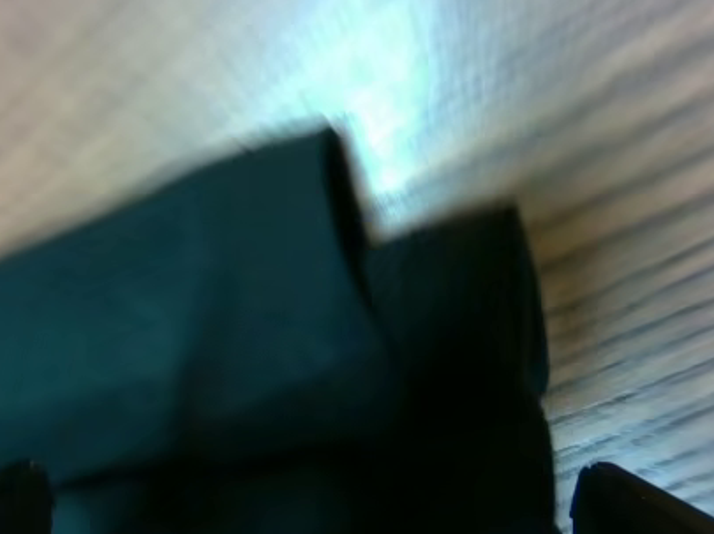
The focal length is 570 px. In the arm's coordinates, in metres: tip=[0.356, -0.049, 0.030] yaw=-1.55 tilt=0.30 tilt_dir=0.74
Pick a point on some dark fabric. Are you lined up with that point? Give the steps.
Dark fabric: at (263, 381)
Going straight down, the gripper lands at: (344, 399)
Offset right in the image ≈ -0.020 m
Offset up in the image ≈ 0.002 m
Image right, in the arm's axes = (cos(yaw), sin(yaw)) = (cos(-1.55), sin(-1.55)) = (0.021, -1.000)
Image up, in the arm's axes = (-sin(yaw), cos(yaw)) = (1.000, 0.021)
Move = offset right * image right + offset up * image up = -0.020 * (0.021, -1.000) + 0.002 * (1.000, 0.021) = (0.002, 0.020) m
Target = tip + move = (0.356, -0.049) + (0.002, 0.020) = (0.358, -0.029) m
Length of the move = sqrt(0.002^2 + 0.020^2) = 0.02010 m
Lined up (within 0.02 m)? 0.02010 >= 0.02, so no
